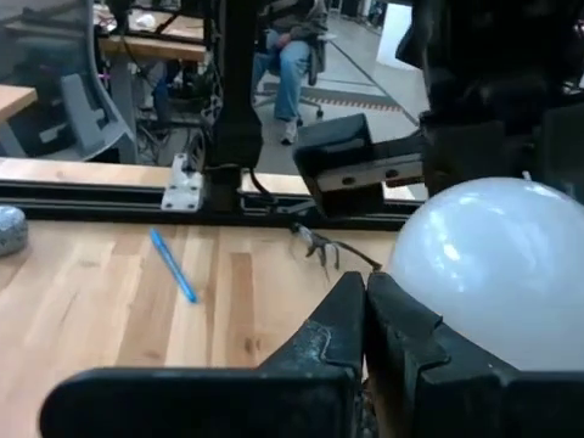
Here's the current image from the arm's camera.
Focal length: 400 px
Compute the depth of point 505,235 in camera coordinates.
A. 6.6 cm B. 10.1 cm C. 4.3 cm D. 15.4 cm
B. 10.1 cm
Of point 342,287 and point 340,56, is the latter farther from the camera?
A. No B. Yes
B. Yes
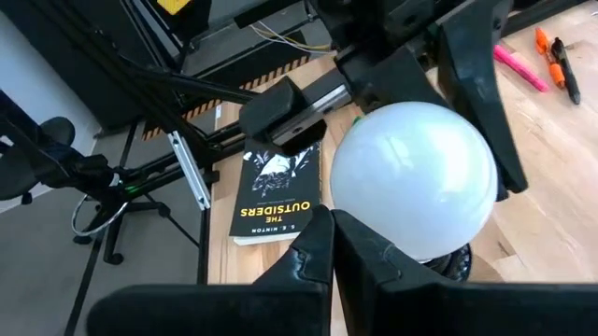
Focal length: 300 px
Compute the depth of the globe located at 410,177 in camera coordinates.
A. 45.0 cm B. 10.3 cm C. 27.5 cm D. 16.8 cm
B. 10.3 cm
Of point 261,254 and point 64,231, is the latter farther from the camera?
A. No B. Yes
B. Yes
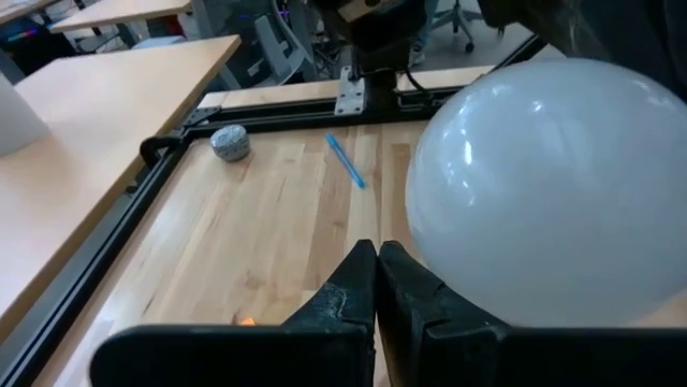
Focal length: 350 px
Compute the depth of point 204,195 in camera coordinates.
A. 38.4 cm B. 54.1 cm C. 27.3 cm D. 76.2 cm
B. 54.1 cm
Of point 94,18 and point 178,91, is the latter farther from the camera?
A. Yes B. No
B. No
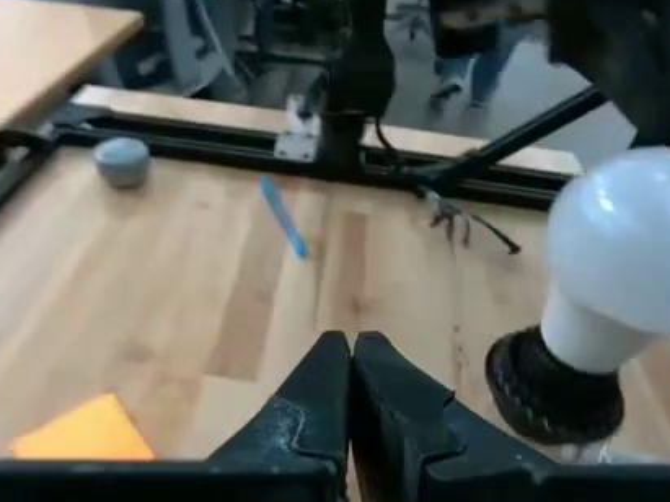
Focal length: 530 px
Compute the depth of point 181,483 in camera coordinates.
A. 9.6 cm B. 5.7 cm C. 3.3 cm
C. 3.3 cm
Of point 85,361 and point 387,447, is the latter farther from the camera?
A. No B. Yes
A. No
